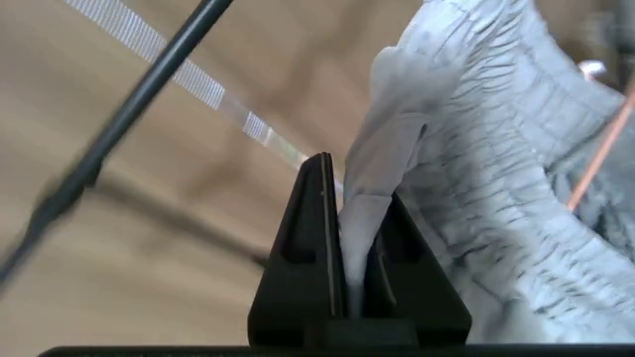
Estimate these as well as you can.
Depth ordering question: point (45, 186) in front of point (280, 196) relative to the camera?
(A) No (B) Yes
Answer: B
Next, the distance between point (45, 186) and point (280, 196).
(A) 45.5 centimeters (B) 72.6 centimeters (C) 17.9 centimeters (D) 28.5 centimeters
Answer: A
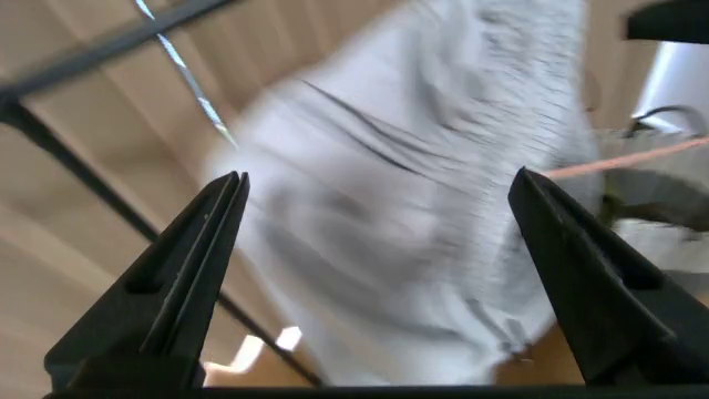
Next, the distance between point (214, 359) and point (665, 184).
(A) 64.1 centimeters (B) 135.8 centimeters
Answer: B
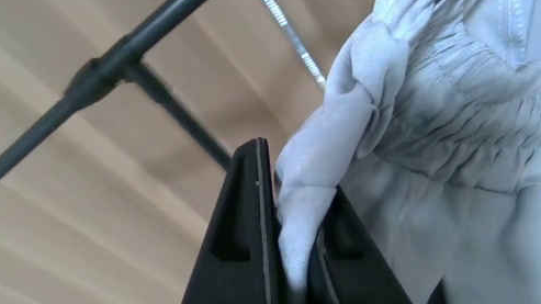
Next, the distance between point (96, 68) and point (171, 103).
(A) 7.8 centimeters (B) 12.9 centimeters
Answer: A
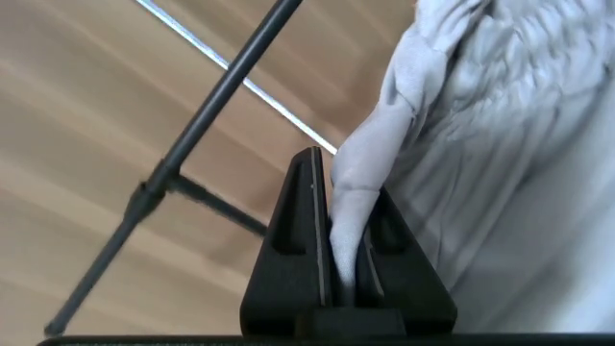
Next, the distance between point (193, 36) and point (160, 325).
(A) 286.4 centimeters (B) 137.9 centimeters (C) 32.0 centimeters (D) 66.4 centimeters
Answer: D
